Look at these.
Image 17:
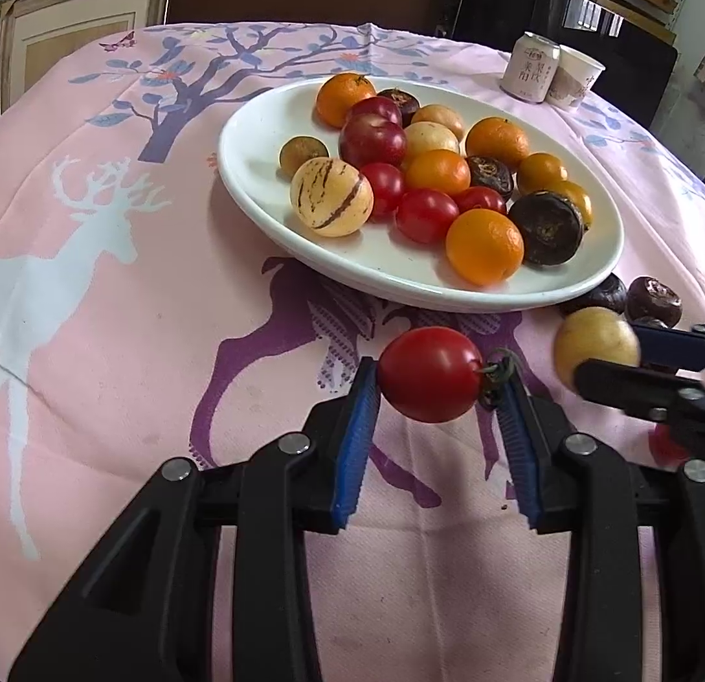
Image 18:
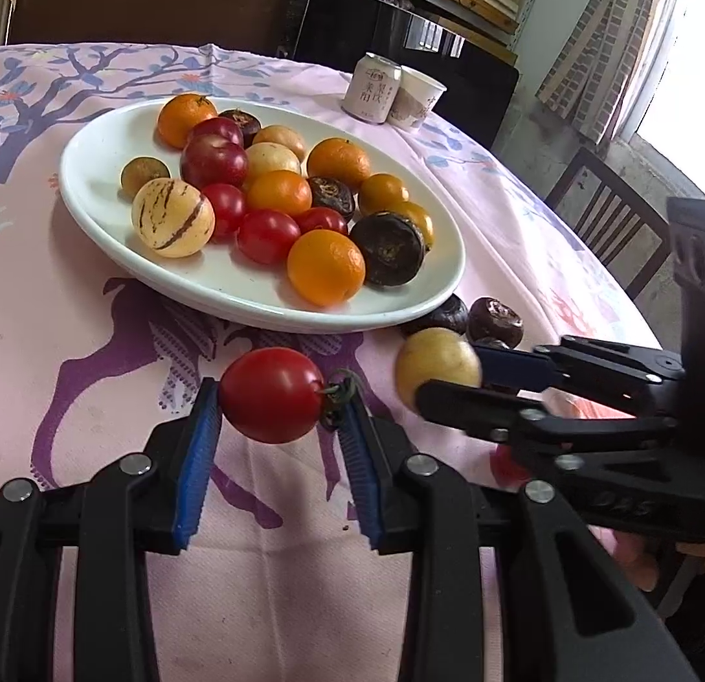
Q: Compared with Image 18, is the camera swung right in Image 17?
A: No.
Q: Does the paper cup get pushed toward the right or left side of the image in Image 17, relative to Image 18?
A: Right.
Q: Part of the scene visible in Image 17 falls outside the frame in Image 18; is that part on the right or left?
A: Left.
